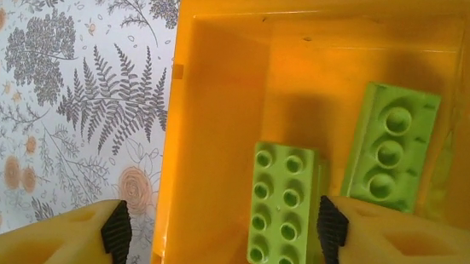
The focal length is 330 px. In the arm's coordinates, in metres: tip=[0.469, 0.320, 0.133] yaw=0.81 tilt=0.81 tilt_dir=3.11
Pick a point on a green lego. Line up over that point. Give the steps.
Green lego: pixel (386, 158)
Where the gripper would land: (321, 176)
Offset right in the image ≈ 0.029 m
Offset up in the image ≈ 0.010 m
Image right, in the arm's axes = (cos(yaw), sin(yaw)) = (cos(0.81), sin(0.81)) = (0.689, 0.724)
Image up, in the arm's axes = (-sin(yaw), cos(yaw)) = (-0.724, 0.689)
Move = offset right × image right + offset up × image up = 0.029 × (0.689, 0.724) + 0.010 × (-0.724, 0.689) = (0.013, 0.028) m
New position = tip + move = (0.469, 0.320) + (0.013, 0.028) = (0.482, 0.348) m
Length of the move = √(0.013² + 0.028²) = 0.031 m
Lined up already (within 0.02 m)? 0.031 ≥ 0.02, so no
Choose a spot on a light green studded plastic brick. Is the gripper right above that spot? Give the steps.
Light green studded plastic brick: pixel (290, 175)
Where the gripper would land: (321, 176)
Offset right in the image ≈ -0.013 m
Offset up in the image ≈ 0.001 m
Image right, in the arm's axes = (cos(yaw), sin(yaw)) = (cos(0.81), sin(0.81)) = (0.689, 0.724)
Image up, in the arm's axes = (-sin(yaw), cos(yaw)) = (-0.724, 0.689)
Move = offset right × image right + offset up × image up = -0.013 × (0.689, 0.724) + 0.001 × (-0.724, 0.689) = (-0.010, -0.009) m
New position = tip + move = (0.469, 0.320) + (-0.010, -0.009) = (0.459, 0.311) m
Length of the move = √((-0.010)² + (-0.009)²) = 0.013 m
Lined up (within 0.02 m)? 0.013 < 0.02, so yes
